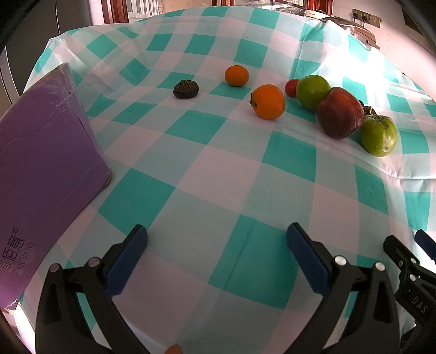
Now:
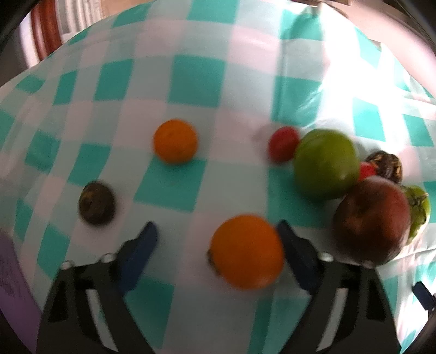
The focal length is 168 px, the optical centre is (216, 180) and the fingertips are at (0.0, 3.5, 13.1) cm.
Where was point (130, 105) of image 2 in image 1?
[211, 59]
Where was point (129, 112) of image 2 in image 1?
[209, 62]
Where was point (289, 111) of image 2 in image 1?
[300, 76]
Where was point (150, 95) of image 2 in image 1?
[224, 56]
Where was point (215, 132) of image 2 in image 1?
[258, 79]
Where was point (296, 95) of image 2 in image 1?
[304, 69]
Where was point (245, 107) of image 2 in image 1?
[276, 71]
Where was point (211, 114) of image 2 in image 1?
[257, 70]
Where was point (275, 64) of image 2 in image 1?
[294, 53]
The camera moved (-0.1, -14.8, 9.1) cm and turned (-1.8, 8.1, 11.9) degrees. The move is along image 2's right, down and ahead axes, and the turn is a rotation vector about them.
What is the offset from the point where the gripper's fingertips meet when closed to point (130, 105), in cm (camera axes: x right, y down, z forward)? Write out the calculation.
Match in image 1: (211, 59)
Lens distortion: too large to triangulate
Estimated depth ≈ 15.1 cm
Right of the camera ≈ -9.3 cm
Down from the camera ≈ -8.1 cm
Offset = (right, down, depth) − fingertips = (-9.3, -8.1, 15.1) − (0.0, 3.5, 13.1) = (-9.3, -11.6, 2.0) cm
Would the fingertips close on that exact spot? no
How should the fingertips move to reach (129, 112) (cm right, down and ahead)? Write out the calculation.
Match in image 1: (209, 62)
Lens distortion: too large to triangulate
Estimated depth ≈ 15.3 cm
Right of the camera ≈ -9.5 cm
Down from the camera ≈ -7.4 cm
Offset = (right, down, depth) − fingertips = (-9.5, -7.4, 15.3) − (0.0, 3.5, 13.1) = (-9.5, -10.9, 2.2) cm
Would the fingertips close on that exact spot? no
